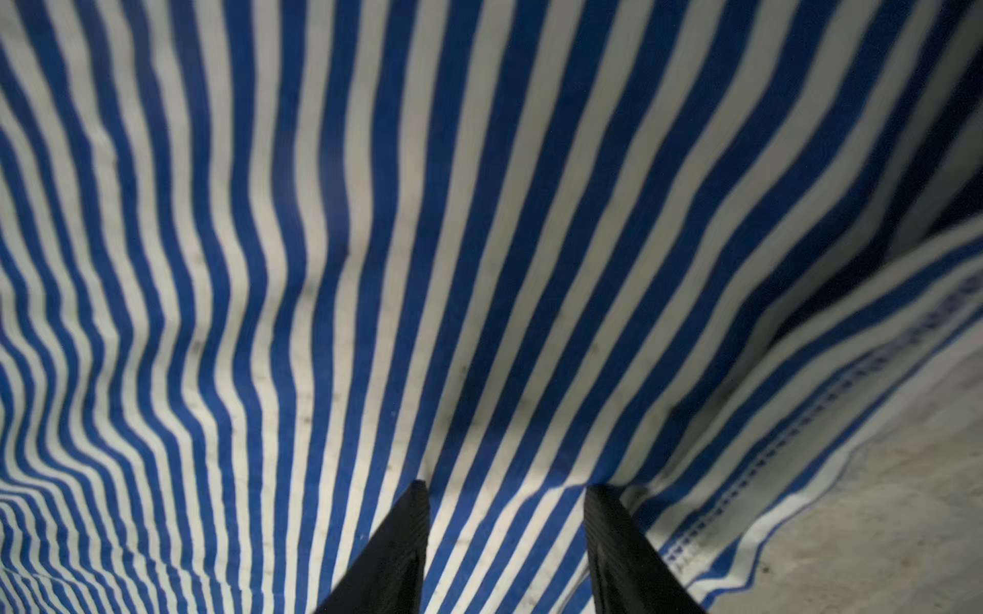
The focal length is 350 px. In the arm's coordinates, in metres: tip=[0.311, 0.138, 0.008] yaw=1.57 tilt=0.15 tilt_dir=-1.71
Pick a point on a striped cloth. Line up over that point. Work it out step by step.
Striped cloth: at (510, 250)
Spot straight below the gripper: (504, 475)
Offset right in the picture ≈ 0.000 m
Offset up in the picture ≈ 0.062 m
Picture right, in the arm's axes = (cos(yaw), sin(yaw)) = (cos(1.57), sin(1.57)) = (0.001, 1.000)
Picture up, in the arm's axes = (-sin(yaw), cos(yaw)) = (-1.000, 0.001)
Move = offset right × picture right + offset up × picture up = 0.000 × (0.001, 1.000) + 0.062 × (-1.000, 0.001) = (-0.062, 0.000) m
Target = tip + move = (0.311, 0.138) + (-0.062, 0.000) = (0.249, 0.138) m
Length of the move = √((-0.062)² + 0.000²) = 0.062 m
Lined up before moving (within 0.02 m)? 0.062 ≥ 0.02, so no
